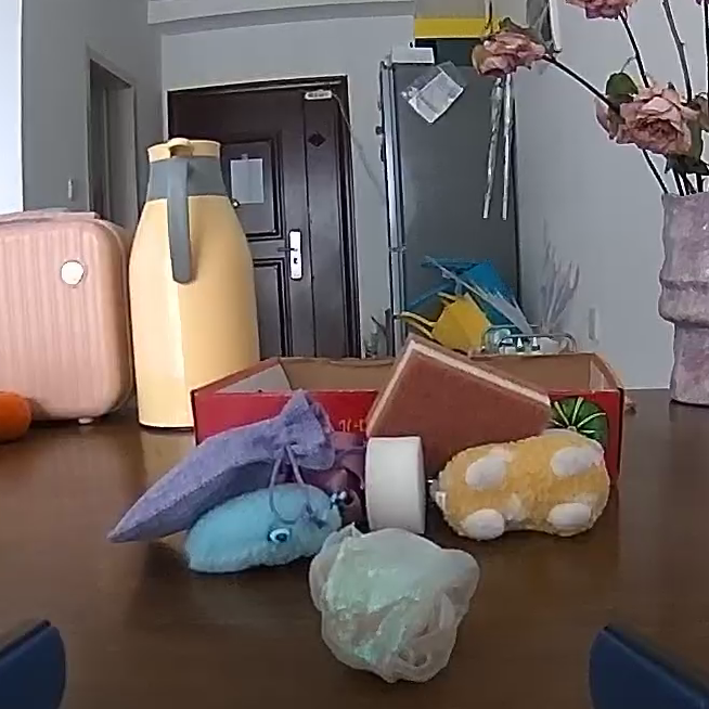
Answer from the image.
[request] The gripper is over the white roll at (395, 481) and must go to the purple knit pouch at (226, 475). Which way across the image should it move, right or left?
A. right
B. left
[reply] B
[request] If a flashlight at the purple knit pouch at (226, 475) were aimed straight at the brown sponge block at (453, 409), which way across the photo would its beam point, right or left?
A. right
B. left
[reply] A
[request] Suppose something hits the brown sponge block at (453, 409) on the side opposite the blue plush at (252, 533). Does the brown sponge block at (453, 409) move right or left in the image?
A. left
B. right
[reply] A
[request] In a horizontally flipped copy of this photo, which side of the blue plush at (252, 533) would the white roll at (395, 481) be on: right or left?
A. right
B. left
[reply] B
